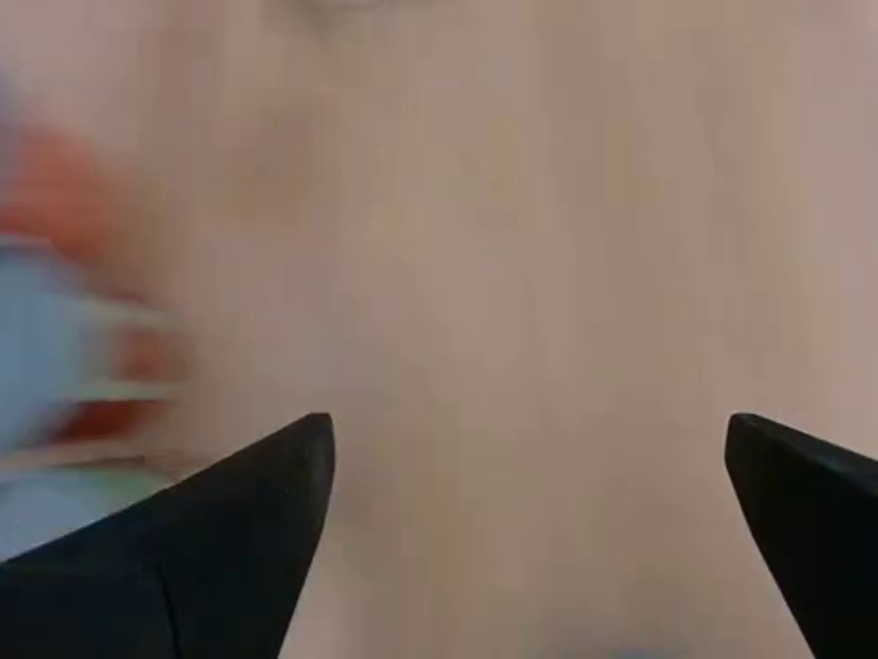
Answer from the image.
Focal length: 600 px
> To aim the TCP right at the shelf board located at <525, 238>, is that up or down in the image? Answer in a sentence.
Judging by the wrist camera, the tool tip reaches alignment with the shelf board located at <525, 238> by moving up.
> How much more forward travel do the fingers need to be level with the shelf board located at <525, 238>? Answer in a sentence.
The remaining forward travel before the fingers are even with the shelf board located at <525, 238> is 9.0 cm.
